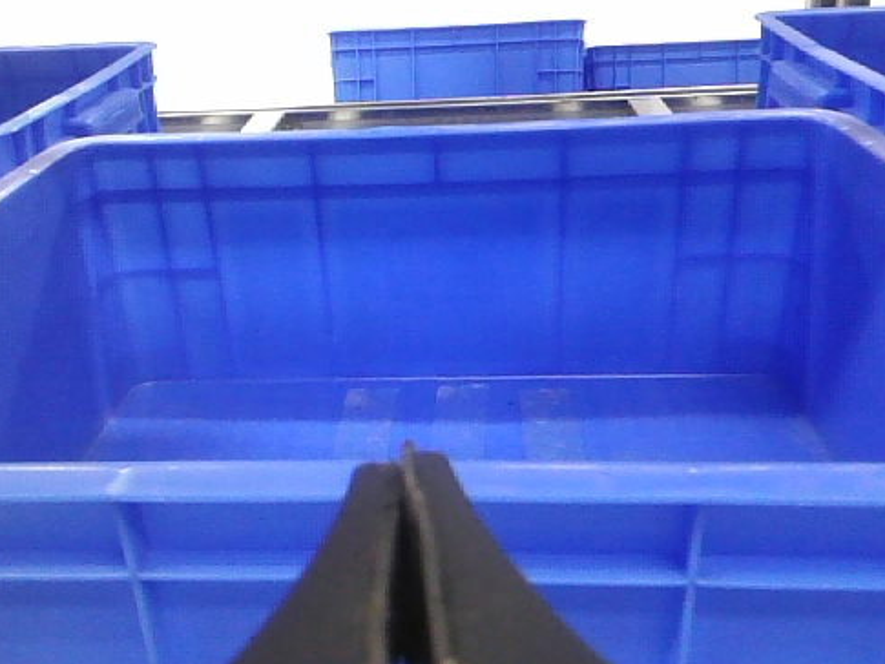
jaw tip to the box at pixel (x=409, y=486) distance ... 0.015 meters.
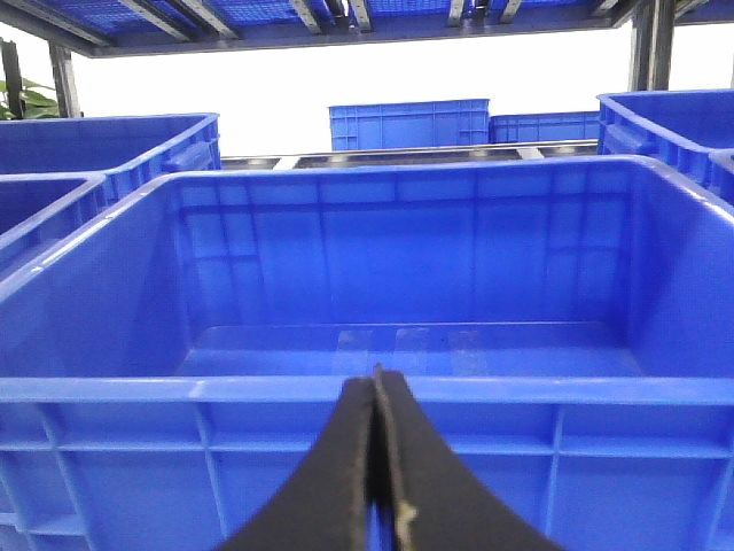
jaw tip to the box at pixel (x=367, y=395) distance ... 0.017 meters.
